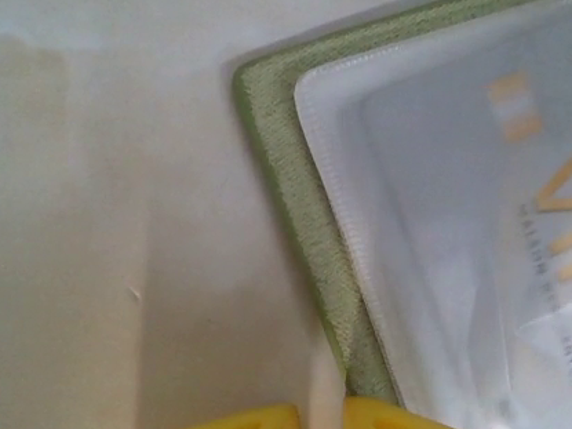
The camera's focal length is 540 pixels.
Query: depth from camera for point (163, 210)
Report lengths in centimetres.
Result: The depth is 8.6 centimetres.
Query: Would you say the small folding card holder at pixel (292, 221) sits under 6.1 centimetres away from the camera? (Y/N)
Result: N
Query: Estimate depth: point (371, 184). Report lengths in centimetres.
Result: 8.9 centimetres, roughly.
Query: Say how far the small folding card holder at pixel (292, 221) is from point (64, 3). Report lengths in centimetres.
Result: roughly 4.8 centimetres
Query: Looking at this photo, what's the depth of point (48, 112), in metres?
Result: It's about 0.081 metres away.
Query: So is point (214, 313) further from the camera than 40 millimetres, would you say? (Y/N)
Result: Y
